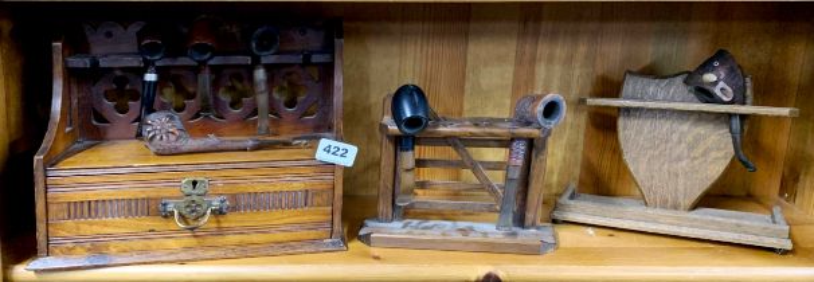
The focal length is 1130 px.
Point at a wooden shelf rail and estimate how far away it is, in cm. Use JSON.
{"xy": [691, 106], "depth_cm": 124.4}
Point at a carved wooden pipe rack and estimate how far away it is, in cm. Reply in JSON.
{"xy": [499, 198], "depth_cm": 122.5}
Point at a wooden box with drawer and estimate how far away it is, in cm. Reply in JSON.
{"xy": [139, 180], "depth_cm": 112.8}
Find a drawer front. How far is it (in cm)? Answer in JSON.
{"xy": [148, 230], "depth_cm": 114.6}
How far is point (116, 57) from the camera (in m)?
1.200
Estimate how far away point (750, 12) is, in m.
1.359
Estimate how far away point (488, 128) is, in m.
1.193
